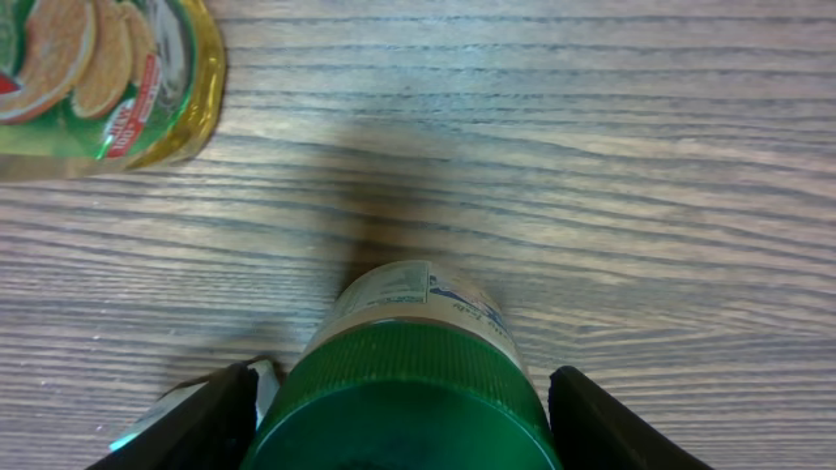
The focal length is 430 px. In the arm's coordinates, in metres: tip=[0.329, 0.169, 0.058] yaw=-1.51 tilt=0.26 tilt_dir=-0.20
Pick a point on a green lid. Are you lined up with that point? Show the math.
Green lid: pixel (405, 398)
Going straight down, the gripper lands at: (413, 388)
Offset right in the image ≈ -0.003 m
Offset up in the image ≈ 0.011 m (measured parallel to the ground, though from here the point appears below the landing spot)
Image right, in the arm's axes = (cos(yaw), sin(yaw)) = (cos(-1.51), sin(-1.51)) = (0.061, -0.998)
Image up, in the arm's axes = (-sin(yaw), cos(yaw)) = (0.998, 0.061)
Move = offset right × image right + offset up × image up = -0.003 × (0.061, -0.998) + 0.011 × (0.998, 0.061) = (0.011, 0.004) m
Goal = tip + move = (0.329, 0.169) + (0.011, 0.004) = (0.340, 0.173) m
Distance to move = √(0.011² + 0.004²) = 0.012 m
Lined up (within 0.02 m)? 0.012 < 0.02, so yes
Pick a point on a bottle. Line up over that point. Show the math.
Bottle: pixel (114, 63)
Going straight down, the gripper lands at: (413, 388)
Offset right in the image ≈ -0.065 m
Offset up in the image ≈ 0.070 m
Image right, in the arm's axes = (cos(yaw), sin(yaw)) = (cos(-1.51), sin(-1.51)) = (0.061, -0.998)
Image up, in the arm's axes = (-sin(yaw), cos(yaw)) = (0.998, 0.061)
Move = offset right × image right + offset up × image up = -0.065 × (0.061, -0.998) + 0.070 × (0.998, 0.061) = (0.066, 0.069) m
Goal = tip + move = (0.329, 0.169) + (0.066, 0.069) = (0.395, 0.238) m
Distance to move = √(0.066² + 0.069²) = 0.095 m
Lined up already (within 0.02 m)? 0.095 ≥ 0.02, so no
